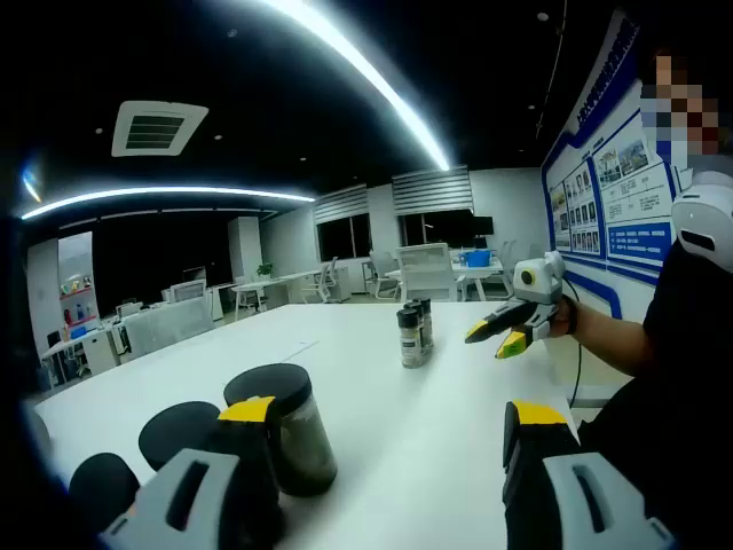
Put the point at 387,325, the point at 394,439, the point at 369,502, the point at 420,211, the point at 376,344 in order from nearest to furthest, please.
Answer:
the point at 369,502 → the point at 394,439 → the point at 376,344 → the point at 387,325 → the point at 420,211

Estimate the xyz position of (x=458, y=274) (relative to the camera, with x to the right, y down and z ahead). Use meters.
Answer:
(0.666, -0.181, 2.103)

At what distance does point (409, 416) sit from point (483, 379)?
145mm

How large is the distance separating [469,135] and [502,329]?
358.9 cm

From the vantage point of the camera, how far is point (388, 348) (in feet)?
1.793

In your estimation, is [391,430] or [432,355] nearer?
[391,430]

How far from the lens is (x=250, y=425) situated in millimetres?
76

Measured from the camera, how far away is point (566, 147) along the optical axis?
5.692ft

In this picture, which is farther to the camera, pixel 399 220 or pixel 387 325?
pixel 399 220

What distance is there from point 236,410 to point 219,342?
0.789 metres

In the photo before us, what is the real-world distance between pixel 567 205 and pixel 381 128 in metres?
2.504

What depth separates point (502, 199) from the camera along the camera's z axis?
3.646 m

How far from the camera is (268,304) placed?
393.9 cm

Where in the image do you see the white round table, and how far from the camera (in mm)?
(458, 390), 344 mm

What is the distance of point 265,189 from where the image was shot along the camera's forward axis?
377.5 centimetres

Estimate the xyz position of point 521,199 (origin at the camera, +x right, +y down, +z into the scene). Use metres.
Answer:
(2.378, -1.644, 3.477)

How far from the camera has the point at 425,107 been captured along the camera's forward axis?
213.3 centimetres

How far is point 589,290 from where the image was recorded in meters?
1.783
